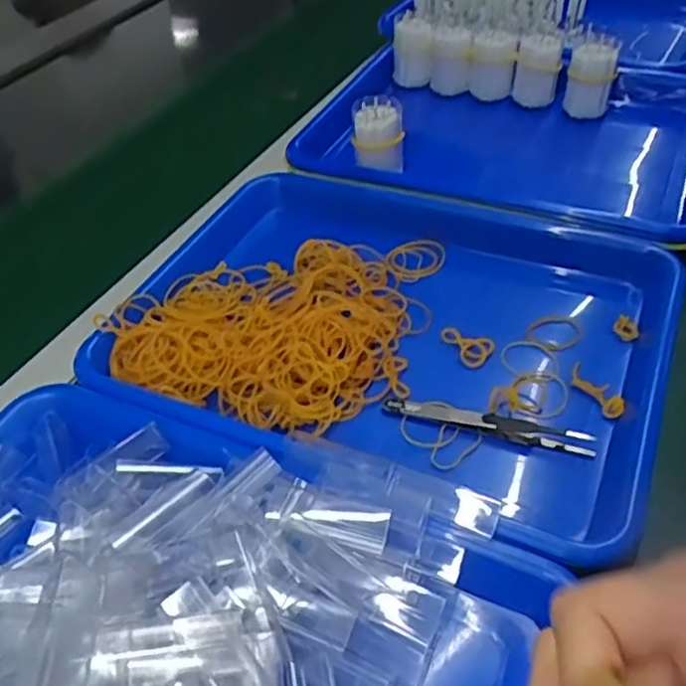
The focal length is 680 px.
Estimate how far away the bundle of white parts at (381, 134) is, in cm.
53.5
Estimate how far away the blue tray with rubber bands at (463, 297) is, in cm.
44.8
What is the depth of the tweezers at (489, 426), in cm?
37.9
